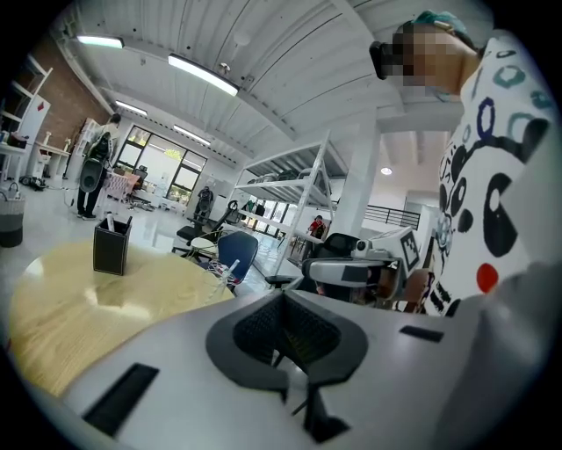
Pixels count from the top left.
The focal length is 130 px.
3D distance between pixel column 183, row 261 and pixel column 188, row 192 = 518.6 centimetres.
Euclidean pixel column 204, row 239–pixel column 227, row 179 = 413.7 centimetres.
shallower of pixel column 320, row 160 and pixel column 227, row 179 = Pixel column 320, row 160.
